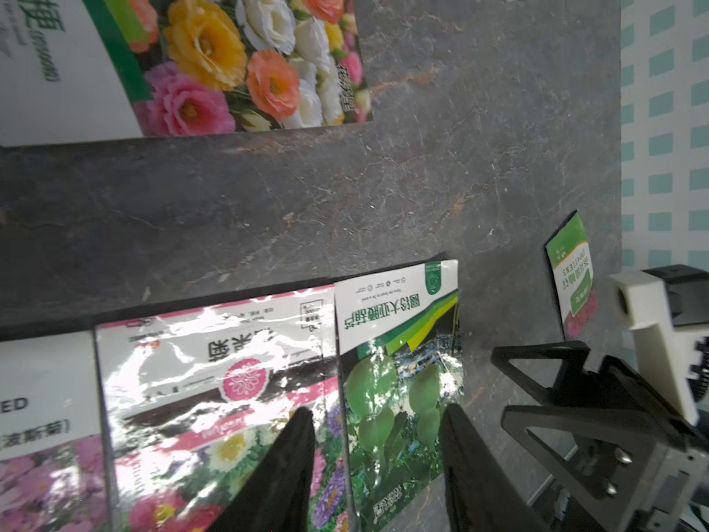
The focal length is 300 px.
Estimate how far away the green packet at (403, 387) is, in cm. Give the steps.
True size ~ 17.5 cm
Edges: (395, 269), (411, 499)
Size in pixels = sqrt((411 - 395)**2 + (499 - 269)**2) = 231 px
Depth = focal length * true size / size in pixels = 300 * 17.5 / 231 = 22.7 cm
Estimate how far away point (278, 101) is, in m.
0.171
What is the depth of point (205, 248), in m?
0.153
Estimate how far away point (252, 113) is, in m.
0.163
